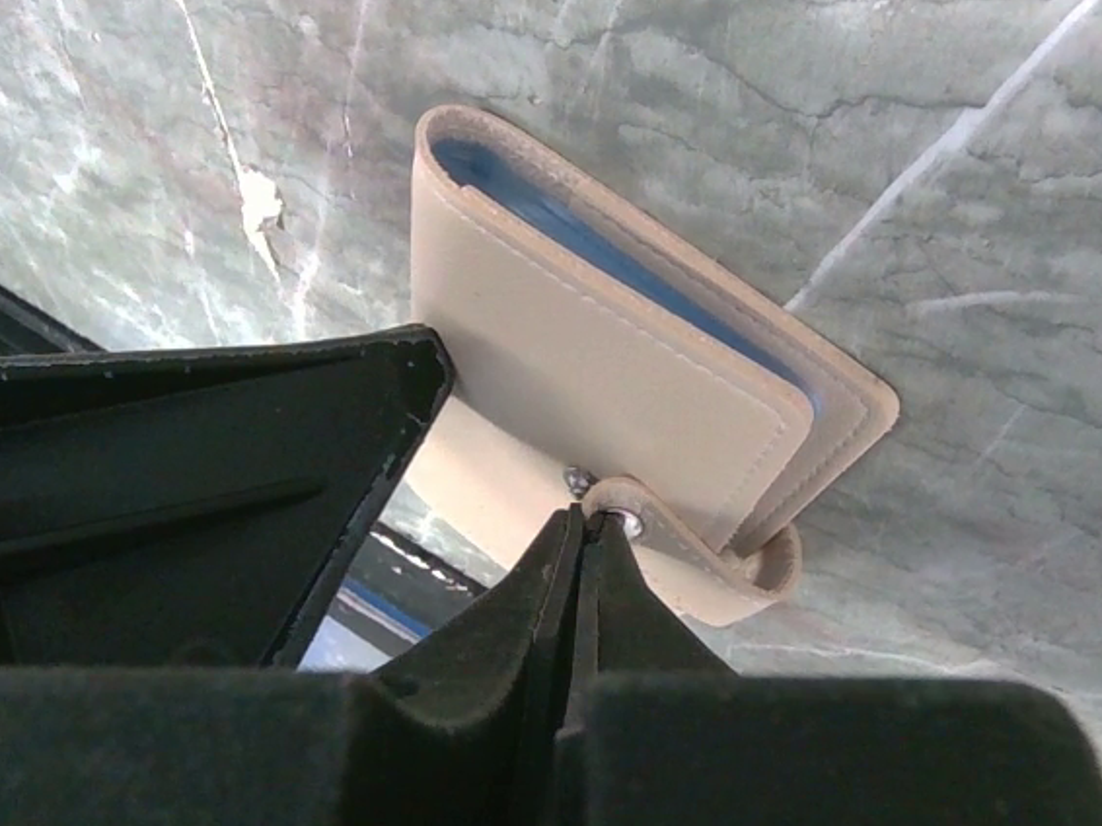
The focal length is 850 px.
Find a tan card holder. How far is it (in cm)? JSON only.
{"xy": [647, 380], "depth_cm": 13.5}
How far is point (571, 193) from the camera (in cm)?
12.8
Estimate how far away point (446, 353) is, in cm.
15.8
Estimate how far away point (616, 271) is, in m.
0.129
